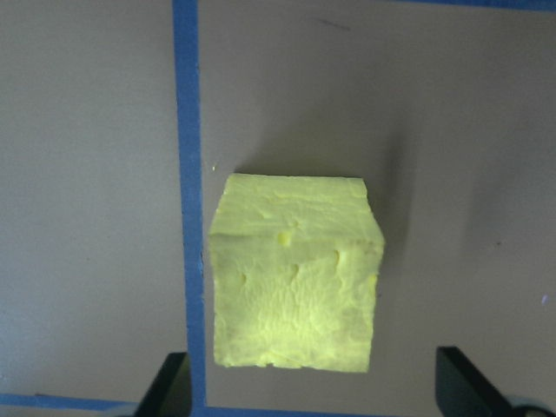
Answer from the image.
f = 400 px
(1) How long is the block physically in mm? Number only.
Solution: 81
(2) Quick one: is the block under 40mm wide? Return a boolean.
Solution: false
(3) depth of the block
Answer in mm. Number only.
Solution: 134
